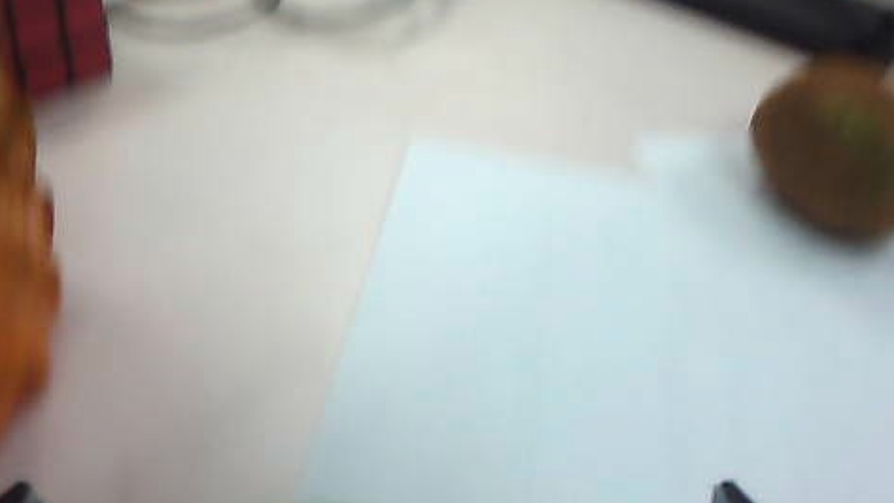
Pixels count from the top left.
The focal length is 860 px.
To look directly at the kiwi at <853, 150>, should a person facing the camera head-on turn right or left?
left
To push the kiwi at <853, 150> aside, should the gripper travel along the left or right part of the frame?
right
